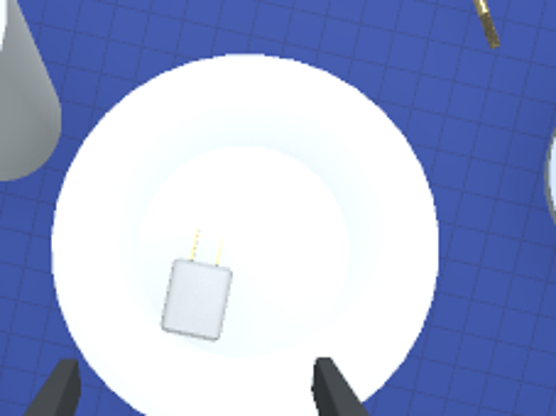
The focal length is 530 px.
> Estimate, in the real 3D scene, the distance from pixel <148, 145> to the bolt at <483, 11>.
17.7 cm
> How do the bolt at <483, 11> and the charger at <197, 297> compare, which is closer to the camera?
The charger
> Need depth of the plate at <287, 243> from the camera.
27.4 cm
> Tell me the distance from the camera to pixel <170, 316>.
24.4 cm
> How far is pixel <157, 104> from me, looking through this camera?
26.6 cm
